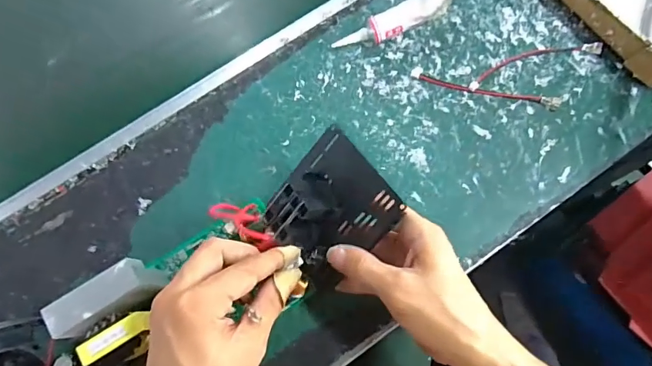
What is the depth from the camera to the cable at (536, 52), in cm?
40.2
